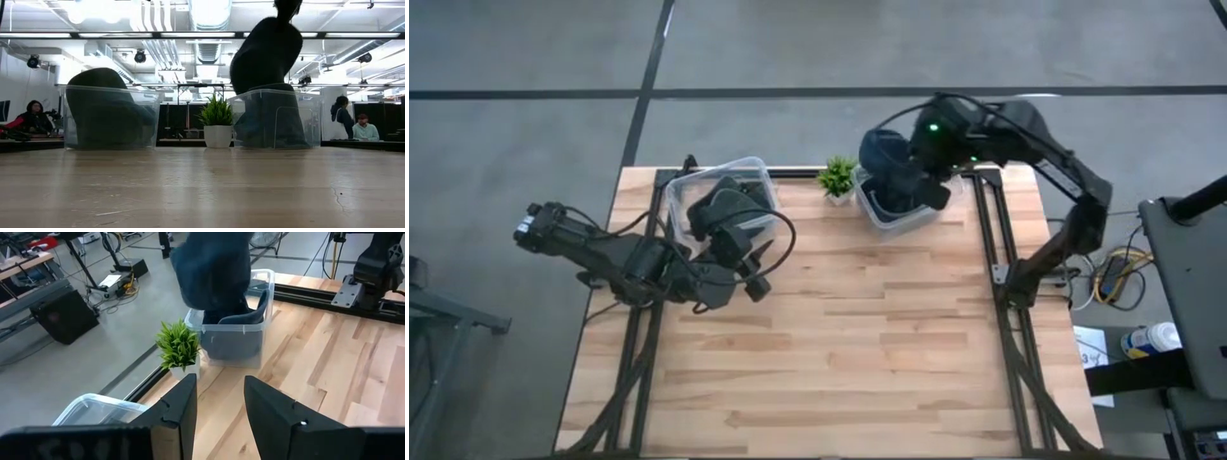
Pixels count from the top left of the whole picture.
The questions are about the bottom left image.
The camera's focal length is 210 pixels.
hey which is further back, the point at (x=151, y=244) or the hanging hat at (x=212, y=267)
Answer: The point at (x=151, y=244), it's more distant.
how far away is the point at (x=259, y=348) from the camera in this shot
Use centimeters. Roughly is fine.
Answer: I'd say 45 cm.
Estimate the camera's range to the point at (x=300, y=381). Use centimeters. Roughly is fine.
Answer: 46 cm or so.
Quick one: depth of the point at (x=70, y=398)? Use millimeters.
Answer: Around 1828 mm.
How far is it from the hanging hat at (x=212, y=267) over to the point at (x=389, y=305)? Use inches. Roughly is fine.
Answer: Somewhere around 20 in.
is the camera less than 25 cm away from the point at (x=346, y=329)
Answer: nope
